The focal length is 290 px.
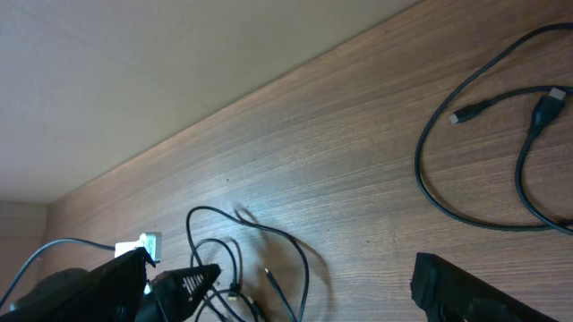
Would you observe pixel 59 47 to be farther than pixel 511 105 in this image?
Yes

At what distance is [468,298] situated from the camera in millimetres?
69

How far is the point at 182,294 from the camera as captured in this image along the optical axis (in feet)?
1.265

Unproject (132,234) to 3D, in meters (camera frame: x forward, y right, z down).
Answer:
(0.691, -0.363, 0.179)

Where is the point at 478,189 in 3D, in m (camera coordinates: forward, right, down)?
(0.335, 0.227, 0.034)

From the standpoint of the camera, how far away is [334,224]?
0.422m

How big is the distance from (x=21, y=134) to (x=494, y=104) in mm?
828

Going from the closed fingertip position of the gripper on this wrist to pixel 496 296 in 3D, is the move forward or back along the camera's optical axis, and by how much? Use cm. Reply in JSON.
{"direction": "back", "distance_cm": 2.9}

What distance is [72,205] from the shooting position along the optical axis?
2.958 feet

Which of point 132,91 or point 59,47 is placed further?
point 132,91

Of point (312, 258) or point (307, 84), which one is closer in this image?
point (312, 258)

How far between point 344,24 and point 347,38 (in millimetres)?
33

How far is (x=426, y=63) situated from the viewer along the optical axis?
399mm

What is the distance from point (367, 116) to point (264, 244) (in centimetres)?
26.2

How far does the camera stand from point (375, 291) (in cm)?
37.2

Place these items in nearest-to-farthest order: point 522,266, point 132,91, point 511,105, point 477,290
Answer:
point 477,290 → point 522,266 → point 511,105 → point 132,91

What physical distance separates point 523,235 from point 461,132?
130mm

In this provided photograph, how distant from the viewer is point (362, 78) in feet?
1.470

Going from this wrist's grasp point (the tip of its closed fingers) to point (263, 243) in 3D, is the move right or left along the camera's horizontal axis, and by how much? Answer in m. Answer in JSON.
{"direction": "left", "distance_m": 0.033}

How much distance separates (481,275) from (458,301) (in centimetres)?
31.2

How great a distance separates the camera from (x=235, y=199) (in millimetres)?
535

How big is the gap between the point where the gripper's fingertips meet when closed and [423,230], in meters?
0.319

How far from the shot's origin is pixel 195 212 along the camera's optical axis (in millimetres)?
586

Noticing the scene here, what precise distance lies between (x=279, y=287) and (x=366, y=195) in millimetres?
196

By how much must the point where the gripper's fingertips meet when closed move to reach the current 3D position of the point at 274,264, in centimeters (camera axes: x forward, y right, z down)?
(36.7, -1.4, 13.1)

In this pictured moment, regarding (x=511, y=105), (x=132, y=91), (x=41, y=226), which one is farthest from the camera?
(x=41, y=226)

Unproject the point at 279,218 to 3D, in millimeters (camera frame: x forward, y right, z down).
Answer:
(475, -6, 95)
